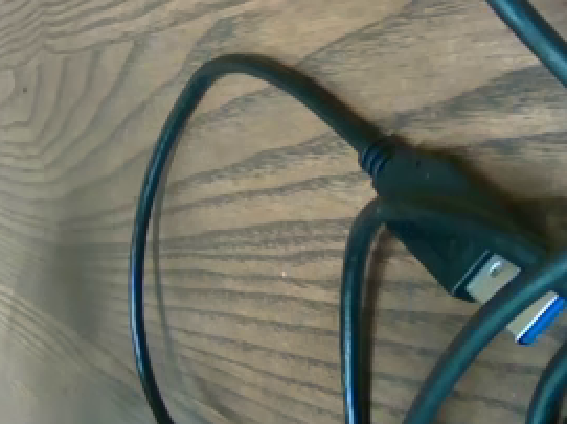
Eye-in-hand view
In this picture, how far from the camera is the spot at pixel <147, 226>? Approx. 22.5 cm.
Identify the one closer to the camera: the spot at pixel <191, 74> or the spot at pixel <323, 7>. The spot at pixel <323, 7>.
The spot at pixel <191, 74> is how far from the spot at pixel <147, 226>? Approx. 5.9 cm.
